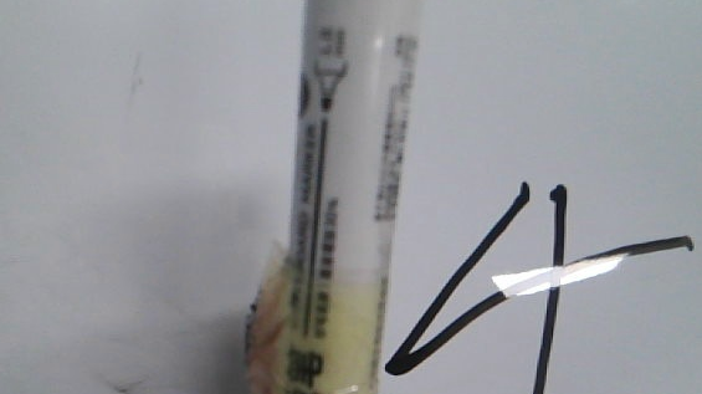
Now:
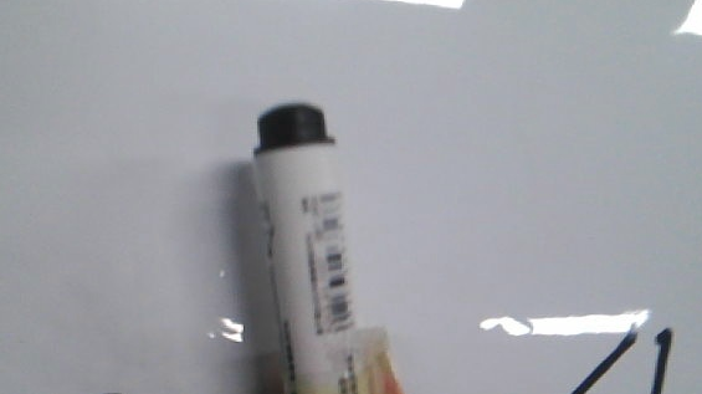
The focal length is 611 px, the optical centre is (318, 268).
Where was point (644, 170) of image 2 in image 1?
[513, 25]
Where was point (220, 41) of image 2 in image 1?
out of view
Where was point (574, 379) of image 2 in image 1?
[471, 241]
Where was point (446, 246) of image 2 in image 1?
hidden
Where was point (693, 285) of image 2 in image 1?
[582, 137]
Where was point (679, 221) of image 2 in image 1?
[557, 74]
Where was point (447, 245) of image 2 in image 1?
hidden
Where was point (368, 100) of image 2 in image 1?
out of view
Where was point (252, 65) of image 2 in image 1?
out of view
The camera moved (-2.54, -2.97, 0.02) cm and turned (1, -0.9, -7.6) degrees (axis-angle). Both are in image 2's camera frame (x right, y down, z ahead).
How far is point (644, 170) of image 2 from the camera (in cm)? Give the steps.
Same point in image 1: (513, 25)
Lens distortion: small
With the camera's turn undone = (513, 25) rotated by (-1, 0.9, 7.6) degrees = (552, 64)
Parallax in y = 64 − 170 = -106 px
Pixels from centre = 64 − 268 = -204 px
Depth = (focal length × move down − pixels from centre × move ahead) / parallax = (611 × (-2.97) − (-204) × 0.02) / (-106) = (-1814.67 − (-4.08)) / (-106) = -1810.59 / (-106) = 17.1 cm
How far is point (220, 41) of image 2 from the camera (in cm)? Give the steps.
Same point in image 1: out of view, so can't triangulate
Depth ≈ 13.2 cm
